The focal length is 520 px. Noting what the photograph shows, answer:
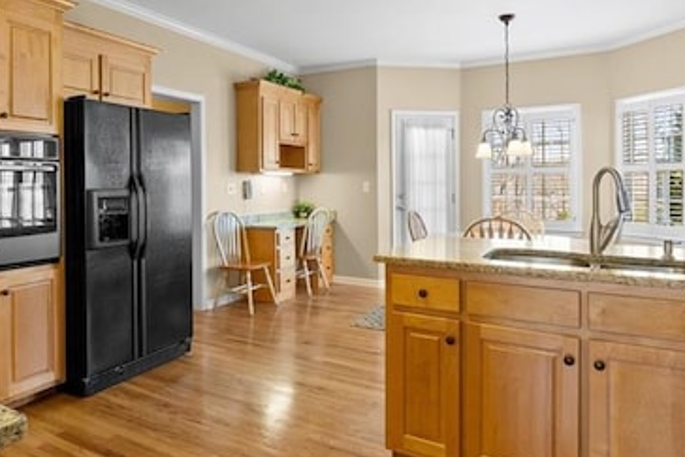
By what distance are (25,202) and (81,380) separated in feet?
3.56

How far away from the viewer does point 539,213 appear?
6308mm

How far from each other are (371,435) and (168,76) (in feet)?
11.0

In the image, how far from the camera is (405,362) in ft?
7.75

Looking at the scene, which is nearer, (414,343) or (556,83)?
(414,343)

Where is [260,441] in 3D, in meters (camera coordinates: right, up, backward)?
(-0.42, -1.02, -2.65)

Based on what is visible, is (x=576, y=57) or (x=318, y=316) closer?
(x=318, y=316)

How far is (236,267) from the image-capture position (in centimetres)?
498

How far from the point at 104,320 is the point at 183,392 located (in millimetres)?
636

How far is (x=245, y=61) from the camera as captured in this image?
215 inches

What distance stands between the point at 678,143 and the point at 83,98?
16.7 ft

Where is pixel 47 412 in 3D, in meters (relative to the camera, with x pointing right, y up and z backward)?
(-1.61, -0.99, -2.82)

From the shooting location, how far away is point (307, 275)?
580 cm

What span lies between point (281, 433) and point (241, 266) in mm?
2433

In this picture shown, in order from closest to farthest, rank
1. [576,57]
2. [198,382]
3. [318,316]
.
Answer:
[198,382], [318,316], [576,57]

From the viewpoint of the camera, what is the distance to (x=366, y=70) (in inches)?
242

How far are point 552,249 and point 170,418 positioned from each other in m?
2.11

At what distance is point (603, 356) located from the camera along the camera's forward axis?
6.66 ft

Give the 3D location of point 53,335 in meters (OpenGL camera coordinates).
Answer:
(-1.67, -0.61, -2.94)

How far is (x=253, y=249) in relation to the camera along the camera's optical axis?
213 inches

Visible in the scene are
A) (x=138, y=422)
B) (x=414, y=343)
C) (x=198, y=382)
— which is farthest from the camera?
(x=198, y=382)

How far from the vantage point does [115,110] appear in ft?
10.00

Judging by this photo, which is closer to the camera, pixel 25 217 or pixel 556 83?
pixel 25 217
